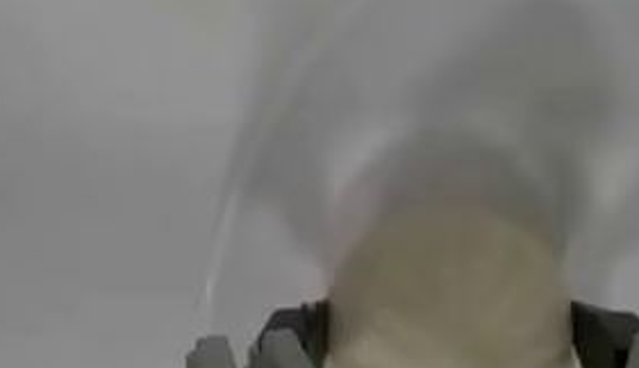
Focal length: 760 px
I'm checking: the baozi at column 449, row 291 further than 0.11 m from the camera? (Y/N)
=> Y
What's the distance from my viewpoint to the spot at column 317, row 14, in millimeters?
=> 262 mm
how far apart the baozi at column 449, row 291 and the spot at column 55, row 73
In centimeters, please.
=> 15.7 cm
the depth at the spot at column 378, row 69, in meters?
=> 0.240 m
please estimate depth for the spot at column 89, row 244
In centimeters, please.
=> 27.5 cm
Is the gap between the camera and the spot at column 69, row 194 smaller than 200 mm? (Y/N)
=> N
